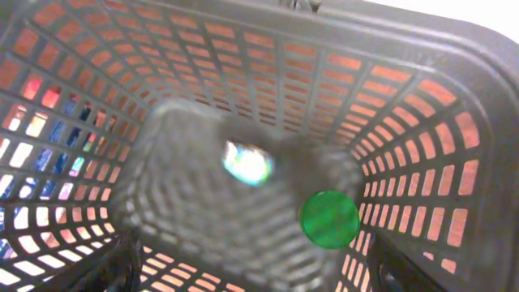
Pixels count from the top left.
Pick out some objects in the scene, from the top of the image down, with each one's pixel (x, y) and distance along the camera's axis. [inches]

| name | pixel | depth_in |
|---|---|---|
| gray plastic basket | [427, 107] | 8.3 |
| green round lid | [330, 219] | 12.3 |

